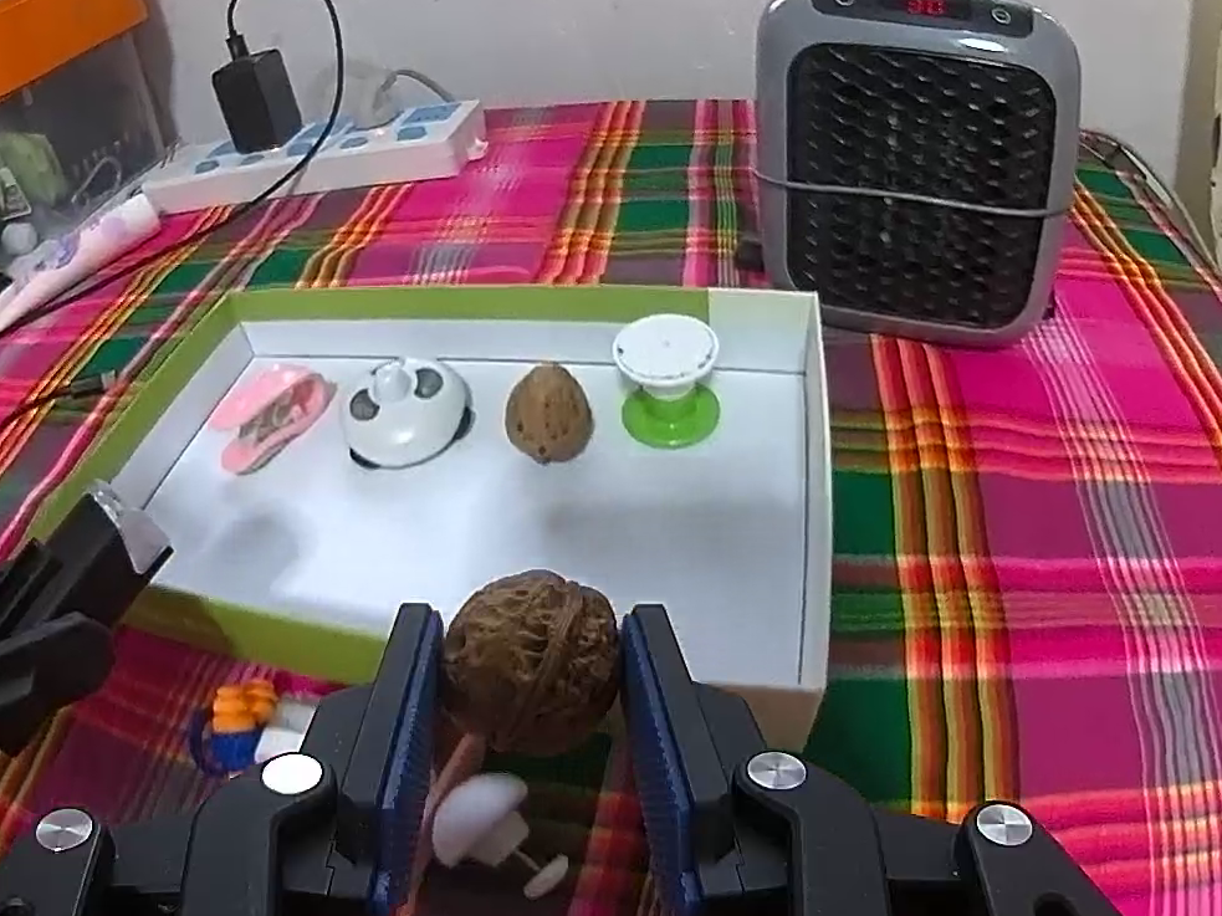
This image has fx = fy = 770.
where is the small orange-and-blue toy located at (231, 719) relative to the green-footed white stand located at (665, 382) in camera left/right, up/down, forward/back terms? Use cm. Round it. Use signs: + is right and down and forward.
-12, 9, -5
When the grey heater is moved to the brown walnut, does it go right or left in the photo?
left
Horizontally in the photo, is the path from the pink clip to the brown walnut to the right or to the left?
right
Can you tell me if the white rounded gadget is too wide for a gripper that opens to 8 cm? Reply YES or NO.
NO
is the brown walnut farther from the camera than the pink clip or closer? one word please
closer
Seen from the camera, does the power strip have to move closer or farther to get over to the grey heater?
closer
